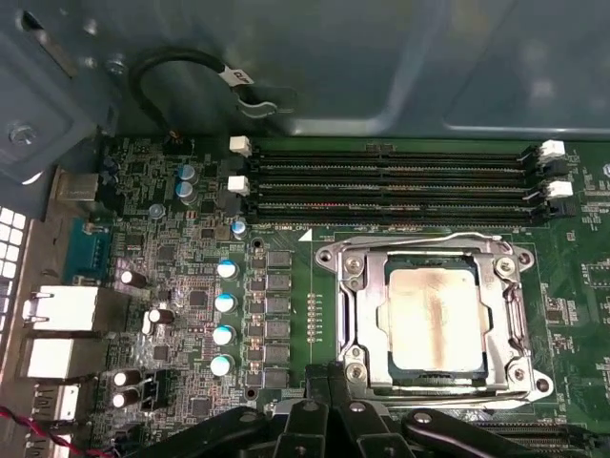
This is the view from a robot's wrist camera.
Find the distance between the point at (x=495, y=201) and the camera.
0.182 m.

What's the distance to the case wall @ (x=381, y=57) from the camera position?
0.145 m.

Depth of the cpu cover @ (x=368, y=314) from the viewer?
0.165 m.

